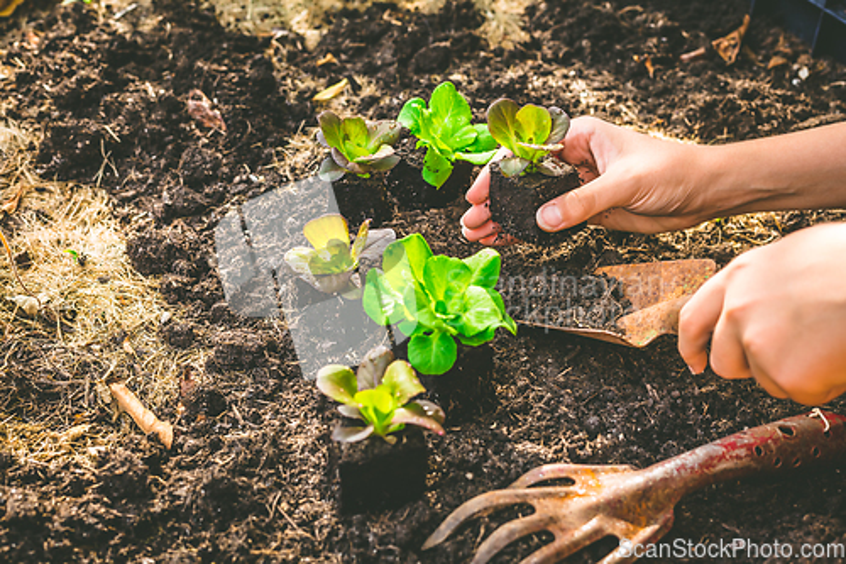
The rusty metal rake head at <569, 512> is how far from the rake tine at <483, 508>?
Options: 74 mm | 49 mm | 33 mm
49 mm
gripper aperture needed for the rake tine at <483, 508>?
10 mm
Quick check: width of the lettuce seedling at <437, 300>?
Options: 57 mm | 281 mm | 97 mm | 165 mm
97 mm
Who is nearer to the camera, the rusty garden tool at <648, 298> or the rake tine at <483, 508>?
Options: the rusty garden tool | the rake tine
the rake tine
